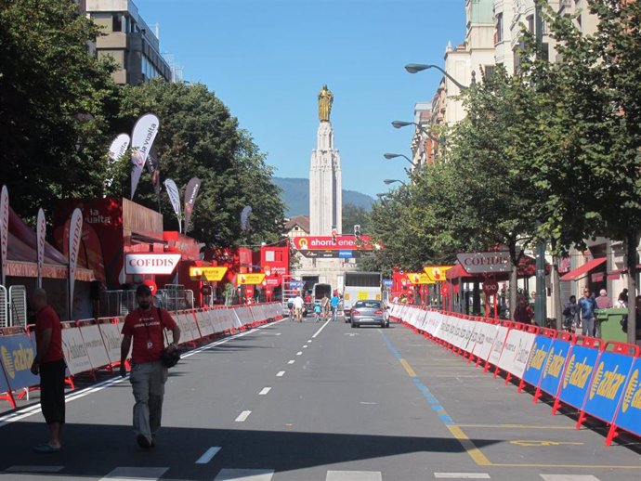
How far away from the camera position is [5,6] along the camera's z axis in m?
28.0

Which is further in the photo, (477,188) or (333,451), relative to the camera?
(477,188)

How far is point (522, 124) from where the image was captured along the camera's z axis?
2041cm

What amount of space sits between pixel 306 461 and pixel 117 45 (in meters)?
70.9

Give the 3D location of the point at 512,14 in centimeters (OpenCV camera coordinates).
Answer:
(1080, -1273, 6322)

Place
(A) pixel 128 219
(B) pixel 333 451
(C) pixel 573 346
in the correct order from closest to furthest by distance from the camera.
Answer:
(B) pixel 333 451
(C) pixel 573 346
(A) pixel 128 219

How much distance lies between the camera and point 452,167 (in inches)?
1377

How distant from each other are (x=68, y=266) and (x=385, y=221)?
5314 cm

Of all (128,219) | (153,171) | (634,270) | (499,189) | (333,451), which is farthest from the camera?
(153,171)

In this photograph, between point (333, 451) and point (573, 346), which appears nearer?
point (333, 451)

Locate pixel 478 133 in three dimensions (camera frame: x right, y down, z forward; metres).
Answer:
(4.51, -3.06, 31.98)

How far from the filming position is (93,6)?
259ft

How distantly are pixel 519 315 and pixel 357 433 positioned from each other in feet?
59.8

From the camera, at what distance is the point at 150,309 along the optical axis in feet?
40.5

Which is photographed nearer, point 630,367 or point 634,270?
point 630,367

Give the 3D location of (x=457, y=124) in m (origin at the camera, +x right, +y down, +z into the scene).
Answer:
(4.31, -3.64, 35.34)

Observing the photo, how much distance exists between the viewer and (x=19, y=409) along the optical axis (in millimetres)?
16469

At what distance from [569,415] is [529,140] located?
5847mm

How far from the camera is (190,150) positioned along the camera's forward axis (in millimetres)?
63969

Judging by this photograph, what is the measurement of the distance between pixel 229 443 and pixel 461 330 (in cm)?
1931

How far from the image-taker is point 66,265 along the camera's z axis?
30.1 meters

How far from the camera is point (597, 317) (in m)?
30.5

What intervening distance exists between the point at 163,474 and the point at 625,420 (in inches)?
204
